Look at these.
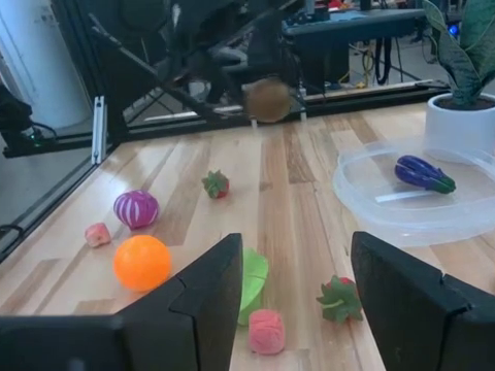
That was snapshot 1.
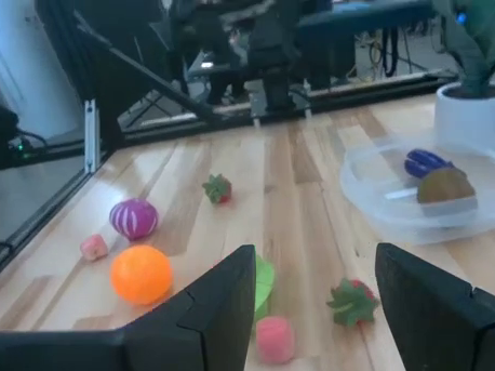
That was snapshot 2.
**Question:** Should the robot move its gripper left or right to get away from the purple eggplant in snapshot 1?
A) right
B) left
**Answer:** B

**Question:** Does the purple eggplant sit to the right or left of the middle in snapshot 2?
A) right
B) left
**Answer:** A

